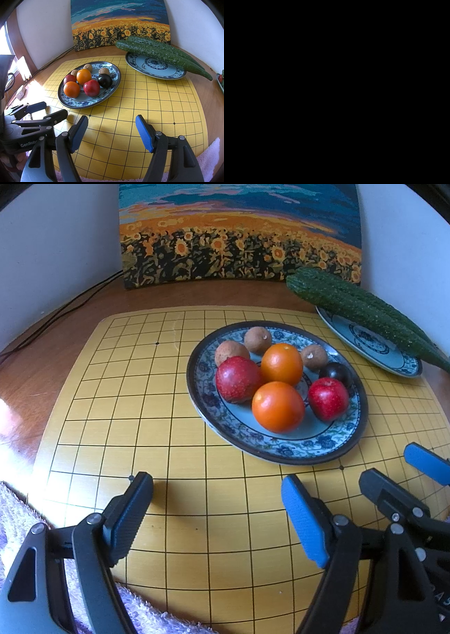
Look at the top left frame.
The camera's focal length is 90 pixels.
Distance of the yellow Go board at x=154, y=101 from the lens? 13.9 centimetres.
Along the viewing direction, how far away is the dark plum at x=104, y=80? 15.4 centimetres.
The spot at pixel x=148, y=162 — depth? 7.9 centimetres.
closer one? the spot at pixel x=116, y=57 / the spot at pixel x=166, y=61 The spot at pixel x=166, y=61.
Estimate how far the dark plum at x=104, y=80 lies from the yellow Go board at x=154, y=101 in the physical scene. 9.6 centimetres.
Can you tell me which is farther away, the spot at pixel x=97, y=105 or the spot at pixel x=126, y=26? The spot at pixel x=126, y=26.
